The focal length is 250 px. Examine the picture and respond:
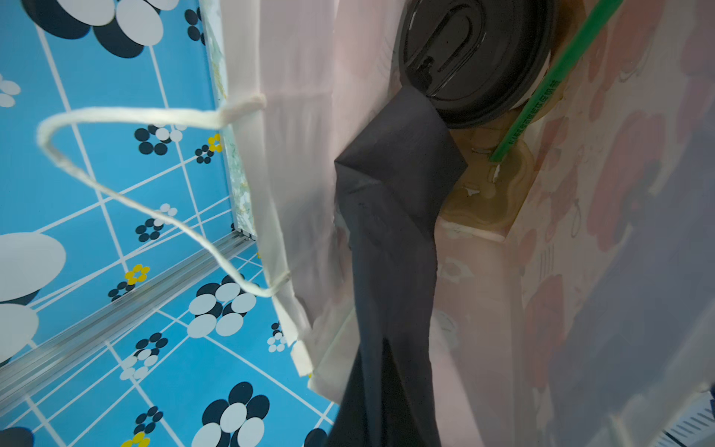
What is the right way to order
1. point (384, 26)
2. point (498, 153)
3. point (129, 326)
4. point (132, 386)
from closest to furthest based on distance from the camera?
1. point (384, 26)
2. point (498, 153)
3. point (132, 386)
4. point (129, 326)

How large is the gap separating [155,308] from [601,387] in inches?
24.28

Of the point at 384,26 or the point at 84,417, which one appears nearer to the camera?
the point at 384,26

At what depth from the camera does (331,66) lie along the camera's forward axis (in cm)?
10.1

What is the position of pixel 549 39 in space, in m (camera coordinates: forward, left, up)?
(0.122, -0.088, 0.078)

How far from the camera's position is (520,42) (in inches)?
4.77

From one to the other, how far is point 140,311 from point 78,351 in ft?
0.26

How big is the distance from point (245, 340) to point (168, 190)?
0.29 metres

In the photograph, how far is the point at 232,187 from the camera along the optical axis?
1.763ft

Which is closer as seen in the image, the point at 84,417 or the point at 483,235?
the point at 483,235

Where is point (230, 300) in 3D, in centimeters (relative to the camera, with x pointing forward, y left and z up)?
(50.5, 28.0, -17.1)

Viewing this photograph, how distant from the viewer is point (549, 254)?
16.7 cm

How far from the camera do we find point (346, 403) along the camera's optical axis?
6.5 centimetres

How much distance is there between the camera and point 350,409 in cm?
6.3

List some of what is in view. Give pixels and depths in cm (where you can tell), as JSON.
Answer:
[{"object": "black napkin", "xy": [390, 216]}, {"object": "black lid", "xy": [471, 57], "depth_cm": 13.2}, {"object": "green straw", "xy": [542, 89]}, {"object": "brown carrier", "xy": [491, 194], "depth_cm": 28.9}]

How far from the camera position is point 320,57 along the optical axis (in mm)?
95

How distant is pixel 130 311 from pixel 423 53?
0.58 meters

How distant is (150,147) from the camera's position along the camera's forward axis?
41.3cm
